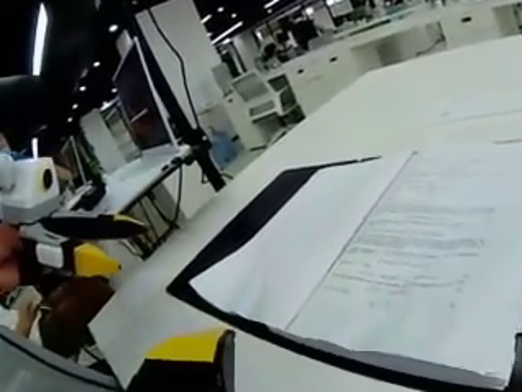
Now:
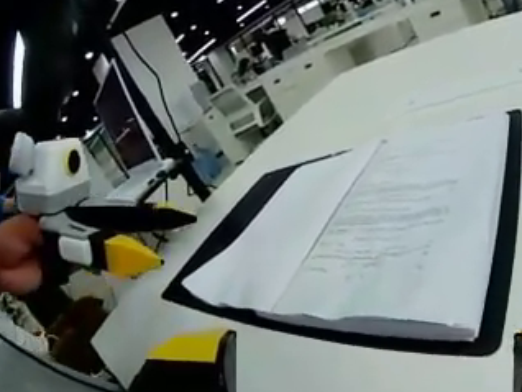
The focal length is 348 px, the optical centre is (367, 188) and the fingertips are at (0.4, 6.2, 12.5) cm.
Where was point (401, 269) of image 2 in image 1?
[431, 304]
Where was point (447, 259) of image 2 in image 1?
[482, 299]
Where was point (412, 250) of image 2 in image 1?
[445, 284]
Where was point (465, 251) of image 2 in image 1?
[501, 293]
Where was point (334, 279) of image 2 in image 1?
[356, 304]
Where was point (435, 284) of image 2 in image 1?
[469, 326]
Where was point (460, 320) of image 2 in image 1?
[492, 369]
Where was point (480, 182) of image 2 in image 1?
[518, 215]
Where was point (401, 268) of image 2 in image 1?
[431, 302]
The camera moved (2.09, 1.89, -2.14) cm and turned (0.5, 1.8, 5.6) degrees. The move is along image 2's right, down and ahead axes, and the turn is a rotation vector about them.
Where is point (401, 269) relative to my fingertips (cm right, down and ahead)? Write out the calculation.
In image 1: (431, 304)
Lens distortion: too large to triangulate
Depth by eye ≈ 25.8 cm
Right of the camera ≈ 2.6 cm
Down from the camera ≈ 6.2 cm
From the fingertips = (right, down, depth) - fingertips = (2.6, 6.2, 25.8) - (0.4, 6.2, 12.5) = (2.2, 0.0, 13.3) cm
Is that point where the fingertips would close? no
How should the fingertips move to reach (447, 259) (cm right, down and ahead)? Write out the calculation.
In image 1: (482, 299)
Lens distortion: too large to triangulate
Depth by eye ≈ 24.2 cm
Right of the camera ≈ 5.8 cm
Down from the camera ≈ 5.1 cm
From the fingertips = (right, down, depth) - fingertips = (5.8, 5.1, 24.2) - (0.4, 6.2, 12.5) = (5.4, -1.1, 11.7) cm
Is that point where the fingertips would close? no
